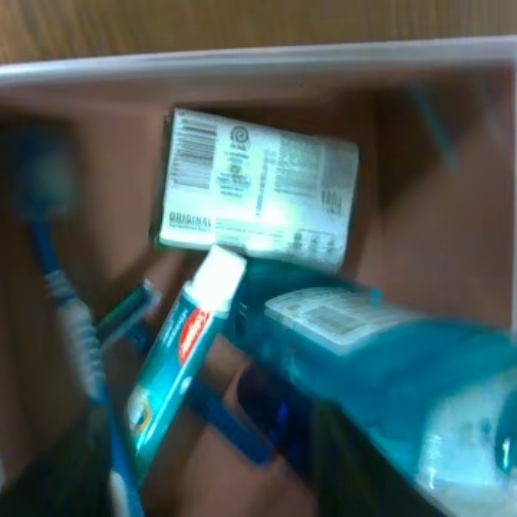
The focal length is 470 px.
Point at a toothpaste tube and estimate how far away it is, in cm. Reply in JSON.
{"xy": [198, 313], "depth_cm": 18.8}
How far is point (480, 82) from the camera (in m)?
0.17
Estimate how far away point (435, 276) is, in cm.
21.4
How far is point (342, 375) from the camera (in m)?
0.14
